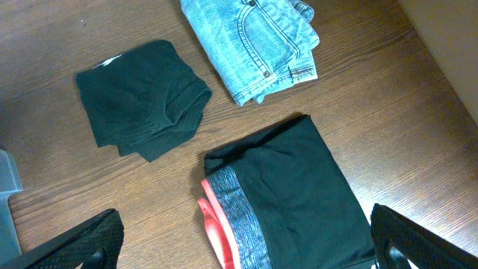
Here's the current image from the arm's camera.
How far does the hand need to go straight ahead to be even with the teal garment @ column 145, row 94? Answer: 257 millimetres
With respect to the gripper, is the black garment @ column 293, row 182 located on the left or on the right? Answer: right
How far in the gripper's pointing direction does the black garment @ column 293, row 182 lie beyond the fingertips? Answer: 207 millimetres
To center the gripper on the teal garment @ column 145, row 94, go left or right? Answer: left
Along the gripper's pointing direction, how far is the fingertip plane from the blue garment @ column 258, row 36? Answer: 306 millimetres
Would you need to slide right to line up with the blue garment @ column 258, row 36? Answer: yes
